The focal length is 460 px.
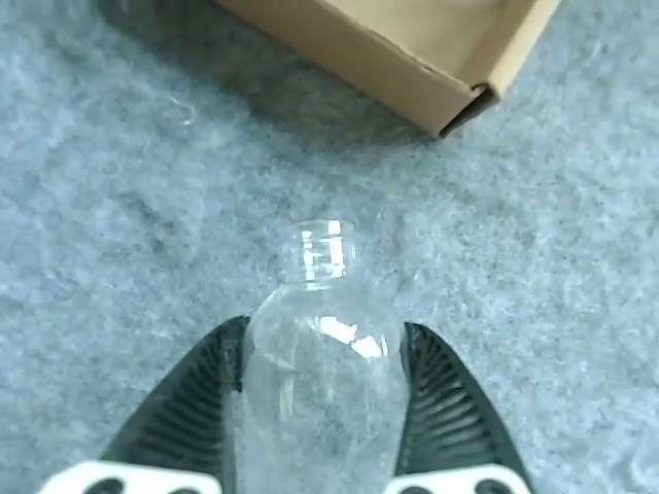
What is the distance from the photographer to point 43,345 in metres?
0.141

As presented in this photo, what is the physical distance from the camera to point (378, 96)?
0.151 m

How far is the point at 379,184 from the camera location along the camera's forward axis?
0.155 m

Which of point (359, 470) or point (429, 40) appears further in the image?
point (429, 40)

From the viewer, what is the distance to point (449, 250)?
155 mm

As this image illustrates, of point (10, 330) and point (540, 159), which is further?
point (540, 159)

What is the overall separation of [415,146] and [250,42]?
64 mm

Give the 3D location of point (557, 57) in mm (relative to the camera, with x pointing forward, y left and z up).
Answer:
(164, -76, 67)

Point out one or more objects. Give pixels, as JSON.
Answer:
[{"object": "clear bottle", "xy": [325, 340]}]

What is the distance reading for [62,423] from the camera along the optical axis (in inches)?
5.51

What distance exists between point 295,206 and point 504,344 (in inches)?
3.27

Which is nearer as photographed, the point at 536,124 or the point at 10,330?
the point at 10,330

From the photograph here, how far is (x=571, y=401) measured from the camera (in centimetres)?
15.6

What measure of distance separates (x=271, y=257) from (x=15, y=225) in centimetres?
7.8

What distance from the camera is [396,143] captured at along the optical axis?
156mm

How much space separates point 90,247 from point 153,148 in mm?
37

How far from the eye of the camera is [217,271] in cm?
14.8

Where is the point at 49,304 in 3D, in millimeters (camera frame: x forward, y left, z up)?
(142, 89, -17)
